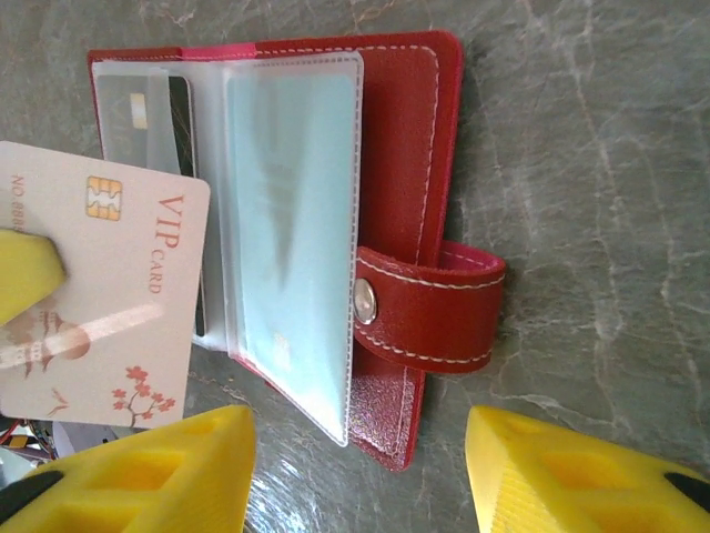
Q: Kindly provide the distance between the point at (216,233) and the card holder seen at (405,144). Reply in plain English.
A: Measured in 3D, the distance from the point at (216,233) to the card holder seen at (405,144) is 7.4 cm.
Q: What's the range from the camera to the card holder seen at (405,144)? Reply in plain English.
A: From the look of it, the card holder seen at (405,144) is 8.9 cm from the camera.
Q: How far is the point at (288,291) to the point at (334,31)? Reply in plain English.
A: Between the point at (288,291) and the point at (334,31), the distance is 6.6 cm.
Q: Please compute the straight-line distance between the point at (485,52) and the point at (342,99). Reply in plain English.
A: The point at (485,52) and the point at (342,99) sit about 2.9 cm from each other.
